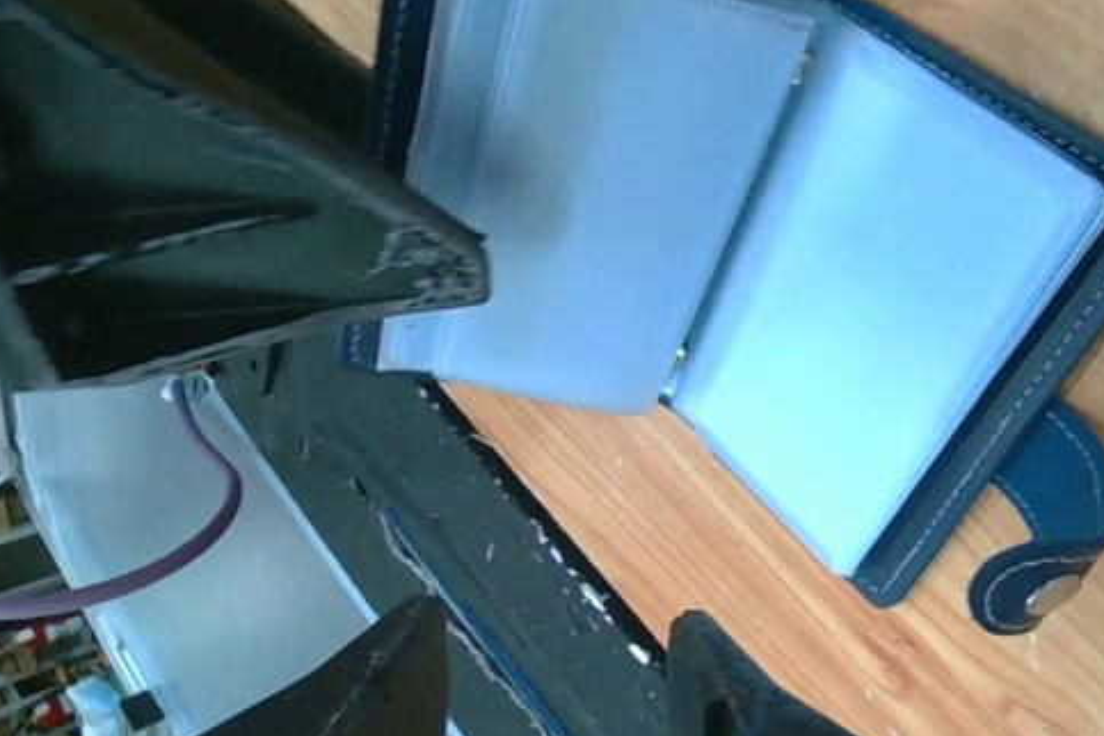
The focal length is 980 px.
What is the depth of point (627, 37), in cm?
17.4
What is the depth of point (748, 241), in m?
0.208
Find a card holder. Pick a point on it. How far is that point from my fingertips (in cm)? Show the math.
Where the fingertips would meet: at (554, 621), depth ≈ 14.9 cm
Card holder: at (821, 245), depth ≈ 19.5 cm
Forward = object depth - fingertip depth = 19.5 - 14.9 = 4.6 cm
Right of the fingertips ≈ 5.1 cm
Down from the fingertips ≈ -6.9 cm
Distance = √(forward² + right² + down²) = √(4.6² + 5.1² + (-6.9)²) = 9.7 cm
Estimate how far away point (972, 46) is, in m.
0.171
